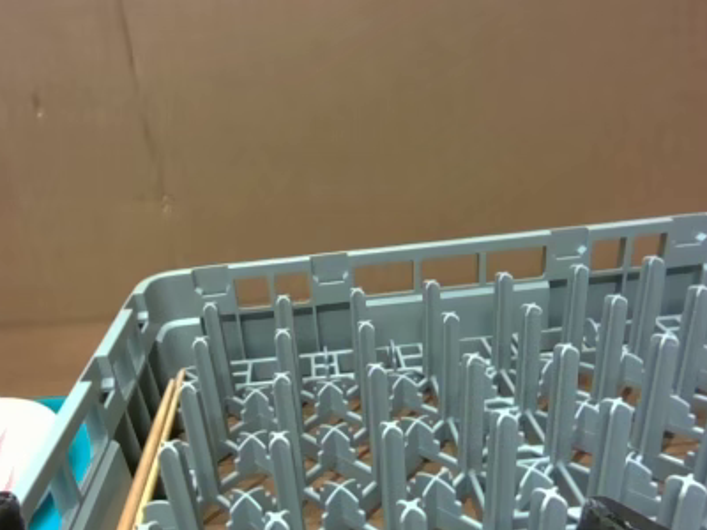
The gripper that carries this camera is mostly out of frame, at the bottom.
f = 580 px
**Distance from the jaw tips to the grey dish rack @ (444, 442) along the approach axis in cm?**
23.9

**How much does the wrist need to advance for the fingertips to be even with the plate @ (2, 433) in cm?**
22.6

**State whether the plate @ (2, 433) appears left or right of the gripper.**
left

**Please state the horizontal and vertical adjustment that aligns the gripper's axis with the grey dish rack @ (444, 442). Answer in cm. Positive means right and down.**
+9.6, +16.3

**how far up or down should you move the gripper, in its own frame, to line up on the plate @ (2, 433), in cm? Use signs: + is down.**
+14.8

